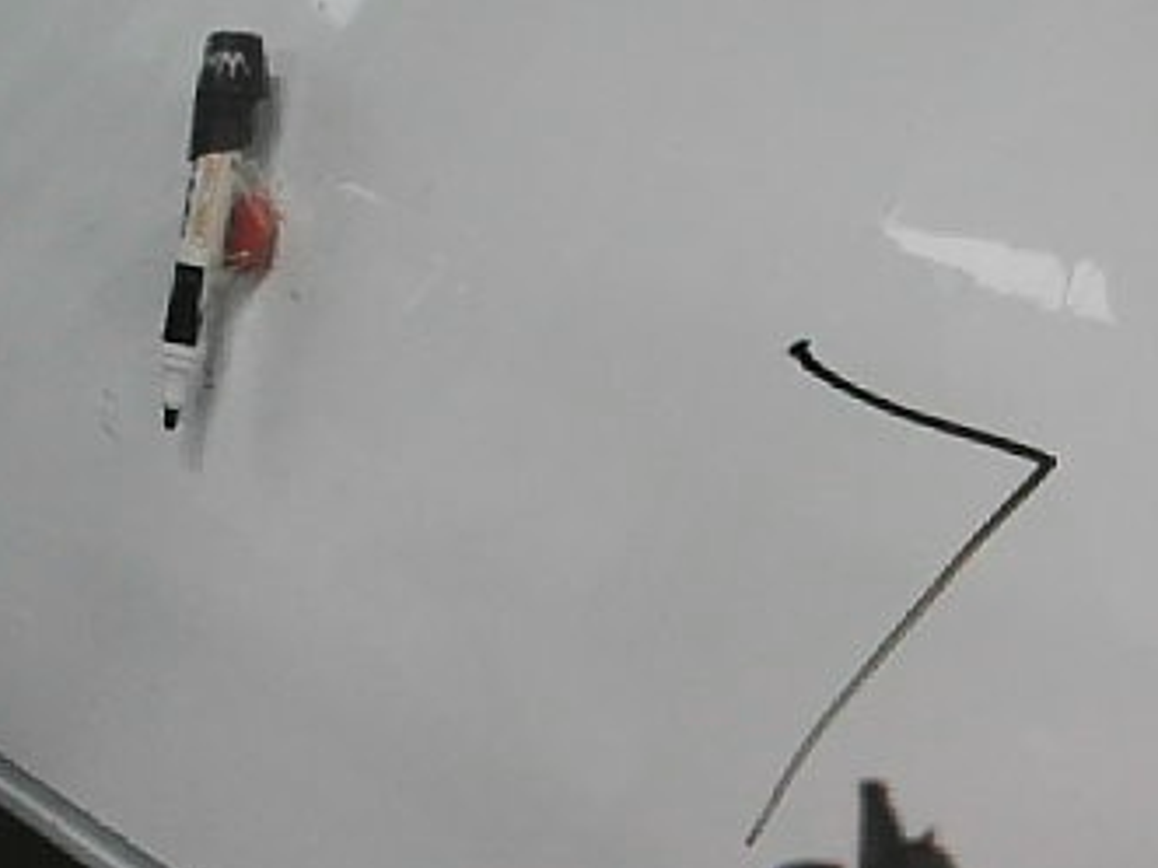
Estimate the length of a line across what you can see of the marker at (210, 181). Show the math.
Physical size ≈ 13.1 cm
Endpoints: (164, 392), (244, 33)
Size in the image = √((244 − 164)² + (392 − 33)²) = 368 px
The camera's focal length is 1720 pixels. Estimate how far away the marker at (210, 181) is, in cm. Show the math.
Distance from the camera = focal length × physical size ÷ size in the image = 1720 × 13.1 ÷ 368 = 61.2 cm
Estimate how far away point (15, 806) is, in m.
0.681
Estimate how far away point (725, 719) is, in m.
0.497
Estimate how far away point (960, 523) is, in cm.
45.7
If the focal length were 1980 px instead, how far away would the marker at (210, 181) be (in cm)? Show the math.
Distance from the camera = focal length × physical size ÷ size in the image = 1980 × 13.1 ÷ 368 = 70.5 cm
